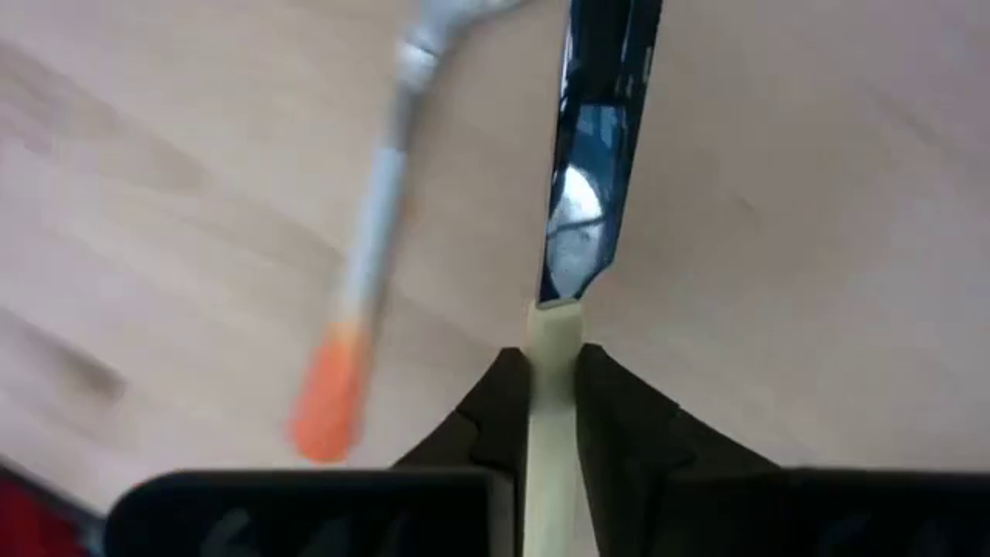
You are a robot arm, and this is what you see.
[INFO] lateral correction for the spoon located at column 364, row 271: left
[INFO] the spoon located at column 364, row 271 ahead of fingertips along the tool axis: 3 cm
